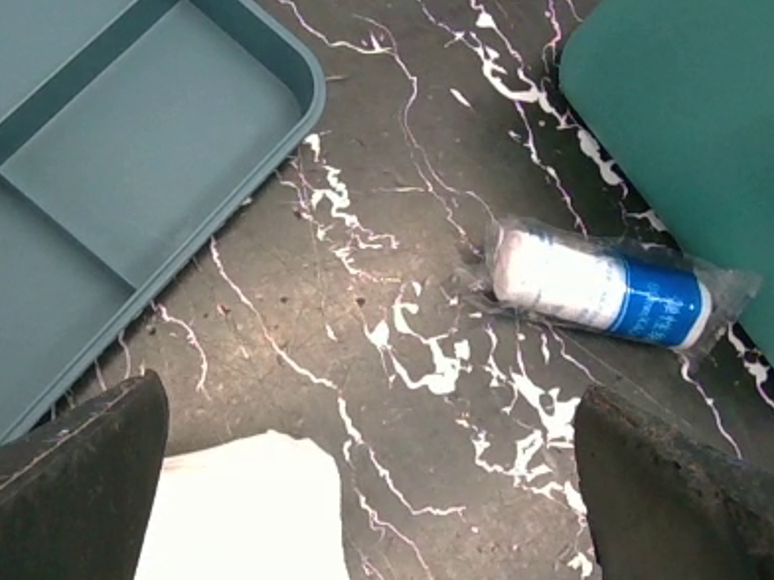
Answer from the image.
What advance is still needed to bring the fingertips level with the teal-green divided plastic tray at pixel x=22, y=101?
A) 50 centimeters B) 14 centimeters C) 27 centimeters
B
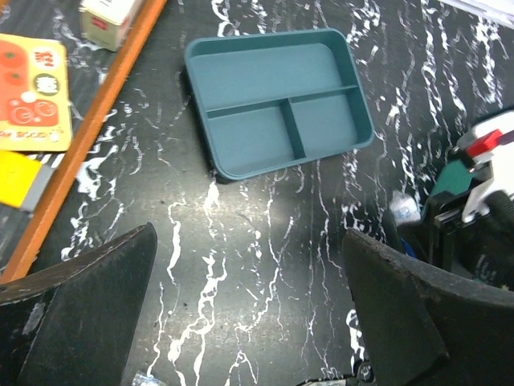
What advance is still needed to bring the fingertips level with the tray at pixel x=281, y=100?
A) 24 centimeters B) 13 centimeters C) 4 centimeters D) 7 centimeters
A
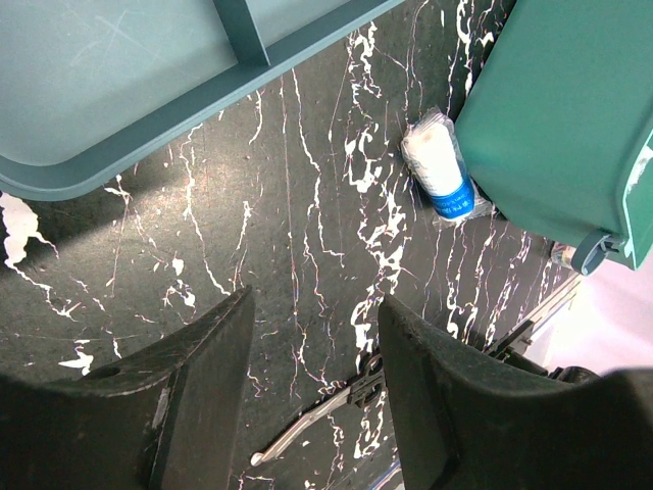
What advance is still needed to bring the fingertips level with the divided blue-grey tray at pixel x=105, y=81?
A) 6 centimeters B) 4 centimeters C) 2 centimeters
A
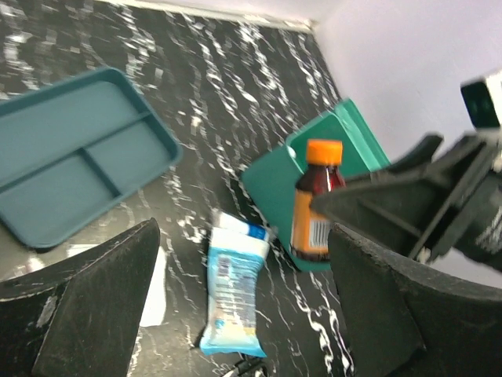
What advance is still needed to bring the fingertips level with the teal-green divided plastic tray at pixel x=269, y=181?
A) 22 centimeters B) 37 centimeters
A
